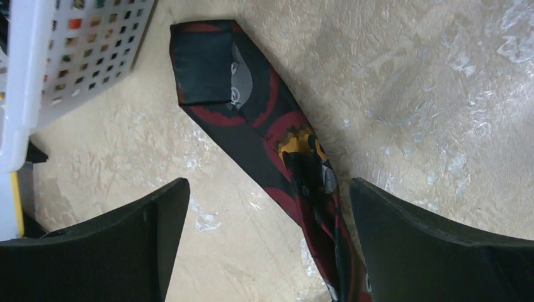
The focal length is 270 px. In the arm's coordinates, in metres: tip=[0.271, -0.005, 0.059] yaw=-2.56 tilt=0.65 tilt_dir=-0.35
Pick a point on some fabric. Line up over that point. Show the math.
Fabric: at (256, 124)
Going straight down, the gripper lands at: (293, 158)
Offset right in the picture ≈ -0.029 m
Offset up in the picture ≈ 0.019 m
Picture right, in the arm's axes = (cos(yaw), sin(yaw)) = (cos(-2.56), sin(-2.56)) = (-0.836, -0.549)
Picture up, in the arm's axes = (-sin(yaw), cos(yaw)) = (0.549, -0.836)
Move = offset right * picture right + offset up * picture up = -0.029 * (-0.836, -0.549) + 0.019 * (0.549, -0.836) = (0.035, 0.000) m
New position = tip + move = (0.271, -0.005) + (0.035, 0.000) = (0.306, -0.005) m
Length of the move = sqrt(0.035^2 + 0.000^2) = 0.035 m
Lined up already (within 0.02 m)? 0.035 >= 0.02, so no
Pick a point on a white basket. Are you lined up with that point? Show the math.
White basket: at (62, 65)
Going straight down, the gripper lands at: (293, 158)
Offset right in the picture ≈ -0.104 m
Offset up in the picture ≈ 0.061 m
Picture right, in the arm's axes = (cos(yaw), sin(yaw)) = (cos(-2.56), sin(-2.56)) = (-0.836, -0.549)
Picture up, in the arm's axes = (-sin(yaw), cos(yaw)) = (0.549, -0.836)
Move = offset right * picture right + offset up * picture up = -0.104 * (-0.836, -0.549) + 0.061 * (0.549, -0.836) = (0.120, 0.006) m
New position = tip + move = (0.271, -0.005) + (0.120, 0.006) = (0.391, 0.001) m
Length of the move = sqrt(0.120^2 + 0.006^2) = 0.120 m
Lined up (within 0.02 m)? 0.120 >= 0.02, so no
